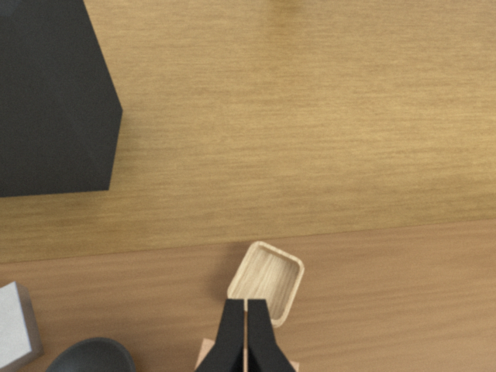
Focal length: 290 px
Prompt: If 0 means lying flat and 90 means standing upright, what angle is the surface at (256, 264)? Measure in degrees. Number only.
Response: 0

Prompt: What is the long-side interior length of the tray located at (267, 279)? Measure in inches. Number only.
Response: 2.7

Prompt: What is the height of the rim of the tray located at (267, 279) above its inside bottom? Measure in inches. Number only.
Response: 0.5

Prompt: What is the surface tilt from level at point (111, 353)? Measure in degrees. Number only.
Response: 47

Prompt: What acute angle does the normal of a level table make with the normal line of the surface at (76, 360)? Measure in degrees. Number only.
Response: 49

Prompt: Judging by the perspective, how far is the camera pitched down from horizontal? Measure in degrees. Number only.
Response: 54

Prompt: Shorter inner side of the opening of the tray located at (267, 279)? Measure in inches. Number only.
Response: 2.3

